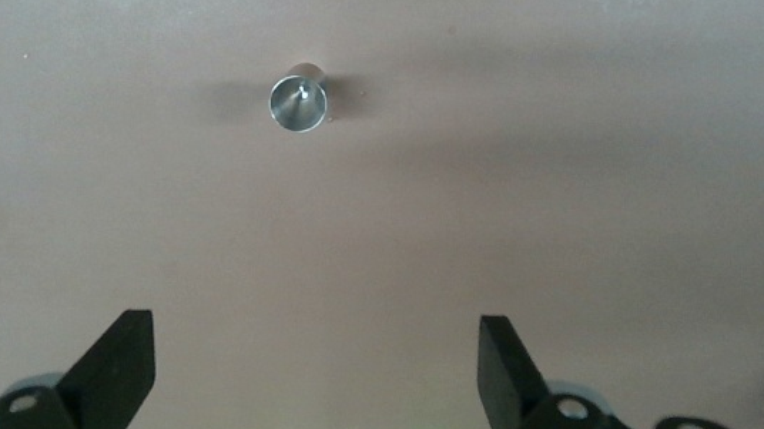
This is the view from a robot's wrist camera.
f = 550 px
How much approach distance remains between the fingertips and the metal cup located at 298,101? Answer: 12.7 in
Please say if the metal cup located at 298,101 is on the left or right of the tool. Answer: Left
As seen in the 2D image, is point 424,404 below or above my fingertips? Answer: Below
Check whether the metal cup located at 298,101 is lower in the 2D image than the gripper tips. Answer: No
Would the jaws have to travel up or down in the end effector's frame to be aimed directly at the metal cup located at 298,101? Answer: Up
